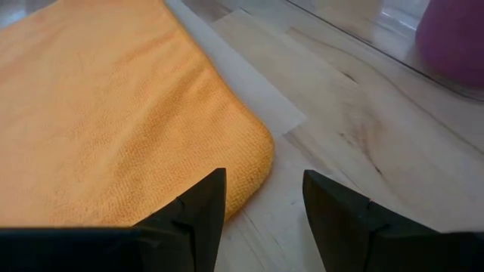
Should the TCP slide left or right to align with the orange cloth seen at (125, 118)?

left

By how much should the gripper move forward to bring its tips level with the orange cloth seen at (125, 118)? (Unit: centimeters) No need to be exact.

9

